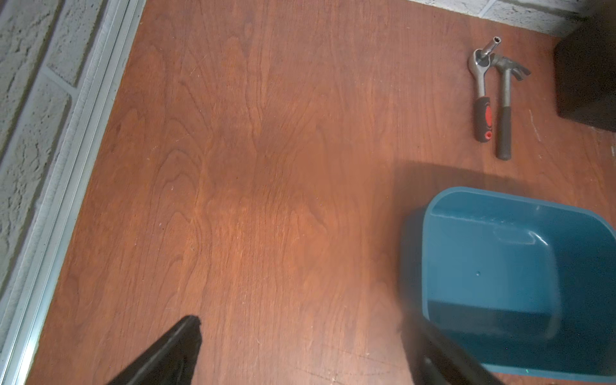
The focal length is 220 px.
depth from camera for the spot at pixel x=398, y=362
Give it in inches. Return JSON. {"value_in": 10.1}
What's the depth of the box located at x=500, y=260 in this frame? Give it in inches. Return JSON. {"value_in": 11.4}
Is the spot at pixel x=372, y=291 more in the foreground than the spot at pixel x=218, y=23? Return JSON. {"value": true}
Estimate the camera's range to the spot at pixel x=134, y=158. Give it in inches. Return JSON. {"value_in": 10.7}
